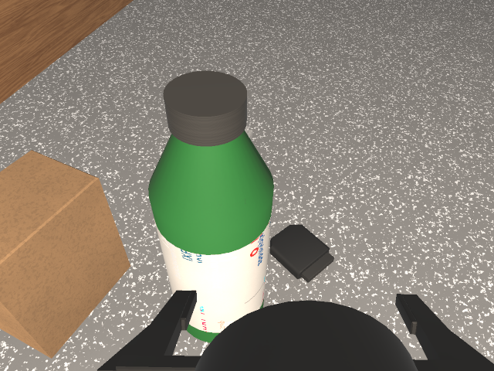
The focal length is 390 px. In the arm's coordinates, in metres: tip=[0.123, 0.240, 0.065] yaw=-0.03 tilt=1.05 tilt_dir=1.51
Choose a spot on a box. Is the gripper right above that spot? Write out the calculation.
Box: at (35, 250)
Spot straight below the gripper: (282, 363)
Offset right in the image ≈ -0.121 m
Offset up in the image ≈ 0.019 m
Image right, in the arm's axes = (cos(yaw), sin(yaw)) = (cos(-0.03), sin(-0.03)) = (1.000, -0.030)
Image up, in the arm's axes = (-sin(yaw), cos(yaw)) = (0.030, 1.000)
Move = offset right · image right + offset up · image up = -0.121 · (1.000, -0.030) + 0.019 · (0.030, 1.000) = (-0.120, 0.023) m
New position = tip + move = (0.123, 0.240) + (-0.120, 0.023) = (0.003, 0.263) m
Length of the move = √((-0.120)² + 0.023²) = 0.122 m
Lined up (within 0.02 m)? 0.122 ≥ 0.02, so no
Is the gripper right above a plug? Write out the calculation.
Plug: at (300, 252)
Spot straight below the gripper: (282, 363)
Offset right in the image ≈ 0.012 m
Offset up in the image ≈ 0.071 m
Image right, in the arm's axes = (cos(yaw), sin(yaw)) = (cos(-0.03), sin(-0.03)) = (1.000, -0.030)
Image up, in the arm's axes = (-sin(yaw), cos(yaw)) = (0.030, 1.000)
Move = offset right · image right + offset up · image up = 0.012 · (1.000, -0.030) + 0.071 · (0.030, 1.000) = (0.014, 0.071) m
New position = tip + move = (0.123, 0.240) + (0.014, 0.071) = (0.137, 0.311) m
Length of the move = √(0.014² + 0.071²) = 0.072 m
Lined up (within 0.02 m)? 0.072 ≥ 0.02, so no
